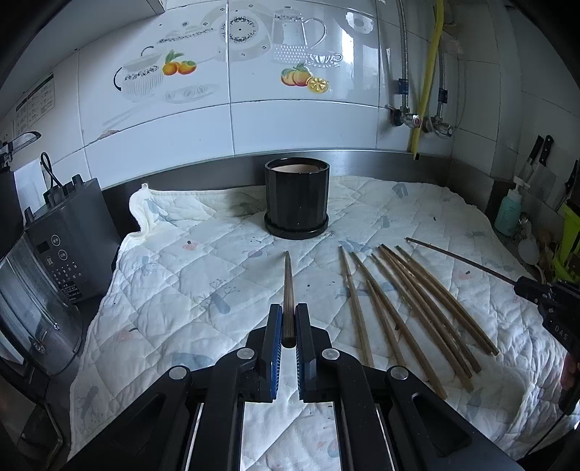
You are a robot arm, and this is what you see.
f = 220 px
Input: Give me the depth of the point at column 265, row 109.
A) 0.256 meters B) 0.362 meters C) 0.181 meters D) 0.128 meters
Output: B
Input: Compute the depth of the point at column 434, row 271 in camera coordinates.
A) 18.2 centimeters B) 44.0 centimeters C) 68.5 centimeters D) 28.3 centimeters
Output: D
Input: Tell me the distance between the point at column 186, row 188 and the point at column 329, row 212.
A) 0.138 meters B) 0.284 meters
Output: B
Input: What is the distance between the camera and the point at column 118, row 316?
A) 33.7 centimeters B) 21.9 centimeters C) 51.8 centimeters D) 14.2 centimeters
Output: B
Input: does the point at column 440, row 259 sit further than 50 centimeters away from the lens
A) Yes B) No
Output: B
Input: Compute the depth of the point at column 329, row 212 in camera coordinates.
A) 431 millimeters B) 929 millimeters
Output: A
